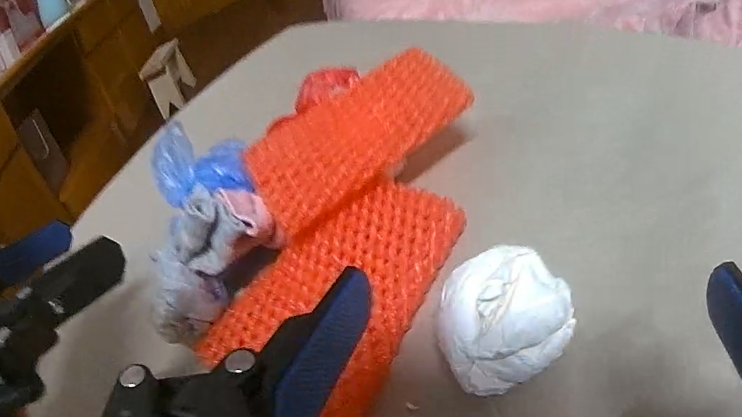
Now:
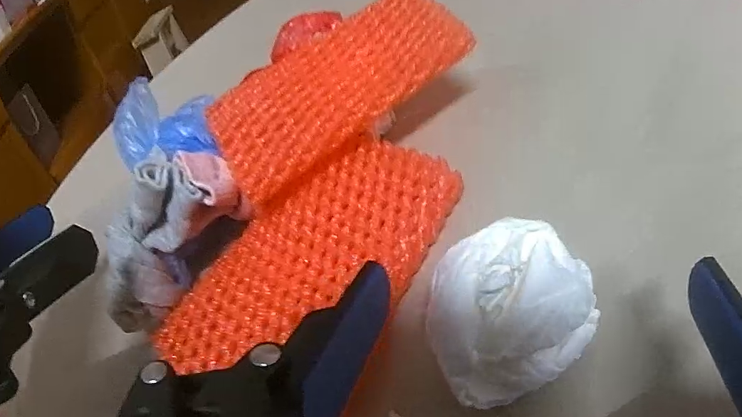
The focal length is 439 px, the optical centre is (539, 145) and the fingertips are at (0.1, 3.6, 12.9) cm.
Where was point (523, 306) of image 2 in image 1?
[513, 312]
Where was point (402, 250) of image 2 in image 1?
[416, 272]
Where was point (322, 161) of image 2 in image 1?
[347, 199]
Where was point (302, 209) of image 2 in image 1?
[330, 239]
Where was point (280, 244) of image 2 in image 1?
[311, 268]
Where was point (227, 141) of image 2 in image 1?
[264, 182]
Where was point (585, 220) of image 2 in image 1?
[570, 247]
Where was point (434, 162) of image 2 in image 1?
[441, 201]
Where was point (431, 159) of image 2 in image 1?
[439, 198]
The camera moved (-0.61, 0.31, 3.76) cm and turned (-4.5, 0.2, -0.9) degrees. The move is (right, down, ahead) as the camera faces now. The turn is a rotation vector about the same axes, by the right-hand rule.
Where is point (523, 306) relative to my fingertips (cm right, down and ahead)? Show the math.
Same point in image 1: (513, 312)
Lens distortion: too large to triangulate
Depth ~ 11.4 cm
Right of the camera ~ -0.4 cm
Down from the camera ~ 4.4 cm
From the fingertips = (right, down, depth) - fingertips = (-0.4, 4.4, 11.4) - (0.1, 3.6, 12.9) = (-0.5, 0.8, -1.5) cm
Between the fingers? yes
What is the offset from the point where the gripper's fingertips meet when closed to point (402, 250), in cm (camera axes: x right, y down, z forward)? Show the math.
Same point in image 1: (416, 272)
Lens distortion: too large to triangulate
Depth ~ 15.6 cm
Right of the camera ~ -5.1 cm
Down from the camera ~ 3.9 cm
From the fingertips = (right, down, depth) - fingertips = (-5.1, 3.9, 15.6) - (0.1, 3.6, 12.9) = (-5.2, 0.3, 2.7) cm
Between the fingers? no
